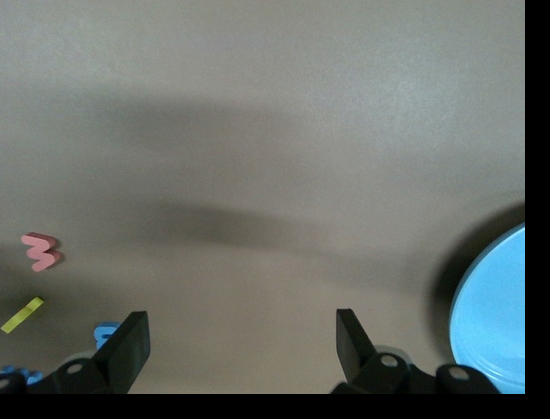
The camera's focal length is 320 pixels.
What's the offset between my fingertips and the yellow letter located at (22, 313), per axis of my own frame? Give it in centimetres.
left: 21 cm / down: 6 cm / forward: 12 cm
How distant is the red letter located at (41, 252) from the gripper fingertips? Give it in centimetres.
22 cm
